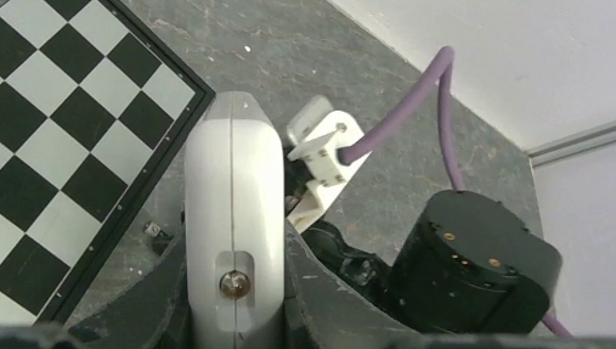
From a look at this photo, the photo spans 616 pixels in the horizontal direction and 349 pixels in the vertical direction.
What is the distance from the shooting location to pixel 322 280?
101 millimetres

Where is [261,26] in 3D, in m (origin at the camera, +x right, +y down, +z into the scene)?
(-0.052, -0.163, 0.571)

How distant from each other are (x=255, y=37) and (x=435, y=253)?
0.370 m

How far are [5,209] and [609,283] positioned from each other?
0.866 metres

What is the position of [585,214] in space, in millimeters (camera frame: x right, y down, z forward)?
(455, 66, 926)

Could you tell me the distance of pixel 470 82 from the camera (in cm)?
85.6

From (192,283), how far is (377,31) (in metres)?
0.698

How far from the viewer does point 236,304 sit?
9.0cm

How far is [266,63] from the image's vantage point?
0.556 meters

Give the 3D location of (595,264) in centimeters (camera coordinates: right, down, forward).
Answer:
(45.0, 14.2, 88.5)

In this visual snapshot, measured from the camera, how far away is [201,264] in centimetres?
8.8

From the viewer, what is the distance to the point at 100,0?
0.384 meters

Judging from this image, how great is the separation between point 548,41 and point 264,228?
79.4 cm

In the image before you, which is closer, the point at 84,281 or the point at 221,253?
the point at 221,253

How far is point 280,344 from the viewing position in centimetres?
9.4

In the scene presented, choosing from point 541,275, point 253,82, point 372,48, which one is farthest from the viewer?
point 372,48

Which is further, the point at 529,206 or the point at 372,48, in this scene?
the point at 529,206

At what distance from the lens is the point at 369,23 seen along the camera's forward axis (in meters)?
0.733

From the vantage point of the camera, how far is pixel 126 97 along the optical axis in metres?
0.375

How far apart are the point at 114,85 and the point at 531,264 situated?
290 millimetres

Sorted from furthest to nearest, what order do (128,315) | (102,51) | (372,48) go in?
(372,48) → (102,51) → (128,315)

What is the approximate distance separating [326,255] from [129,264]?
0.157 metres

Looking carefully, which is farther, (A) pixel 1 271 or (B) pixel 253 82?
(B) pixel 253 82
